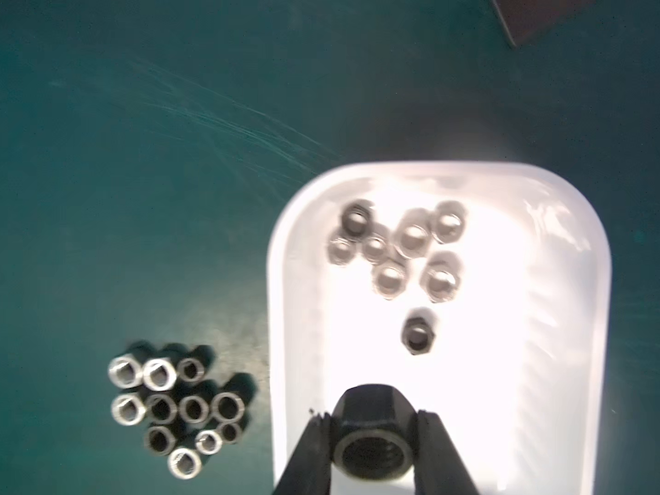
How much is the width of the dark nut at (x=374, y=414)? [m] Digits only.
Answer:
0.023
